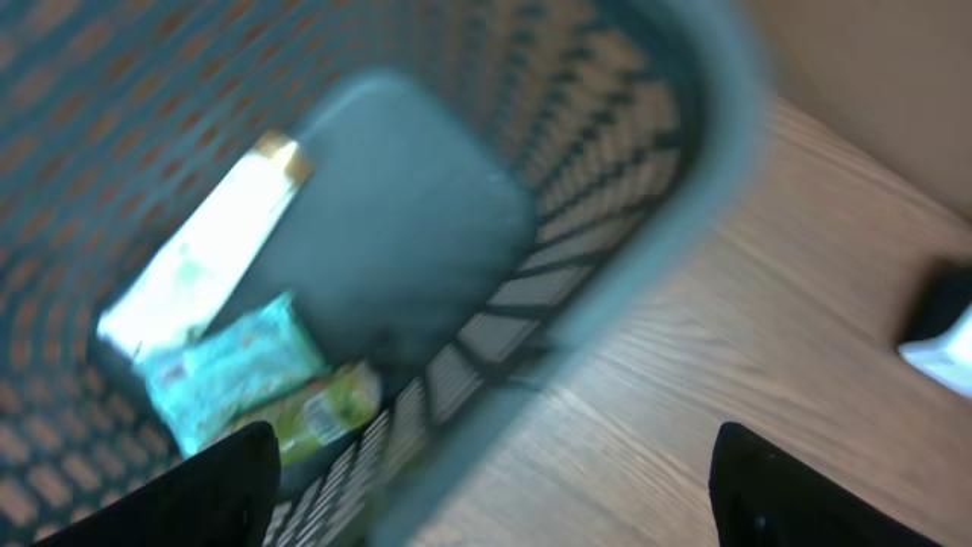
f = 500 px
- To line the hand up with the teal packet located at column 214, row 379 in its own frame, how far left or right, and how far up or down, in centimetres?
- left: 21.4 centimetres / down: 17.0 centimetres
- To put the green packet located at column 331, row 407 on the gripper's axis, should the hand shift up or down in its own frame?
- down
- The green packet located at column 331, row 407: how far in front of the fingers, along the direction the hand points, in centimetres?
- around 20.9 centimetres
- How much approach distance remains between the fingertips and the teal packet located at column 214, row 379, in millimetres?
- around 238 millimetres
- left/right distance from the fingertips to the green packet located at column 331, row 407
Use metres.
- left: 0.114 metres
